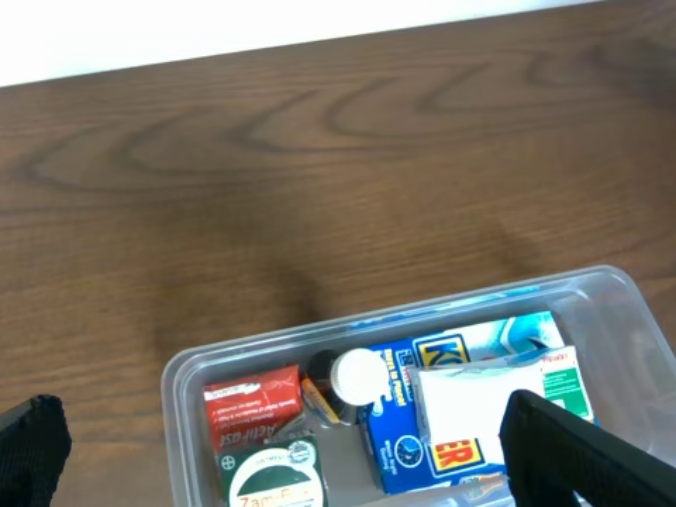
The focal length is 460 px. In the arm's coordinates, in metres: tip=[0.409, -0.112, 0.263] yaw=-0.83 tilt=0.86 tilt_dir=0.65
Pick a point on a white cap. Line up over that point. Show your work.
White cap: pixel (359, 372)
Spot straight below the gripper: (237, 438)
Offset right in the picture: about 0.064 m
Offset up in the picture: about 0.033 m
Picture right, in the arm's axes = (cos(yaw), sin(yaw)) = (cos(-0.83), sin(-0.83)) = (0.675, -0.738)
Picture up, in the arm's axes = (-sin(yaw), cos(yaw)) = (0.738, 0.675)
Move = offset right * picture right + offset up * picture up = 0.064 * (0.675, -0.738) + 0.033 * (0.738, 0.675) = (0.068, -0.025) m
New position = tip + move = (0.409, -0.112) + (0.068, -0.025) = (0.477, -0.137) m
Length of the move = sqrt(0.068^2 + (-0.025)^2) = 0.072 m
Lined up before moving (within 0.02 m)? 0.072 >= 0.02, so no
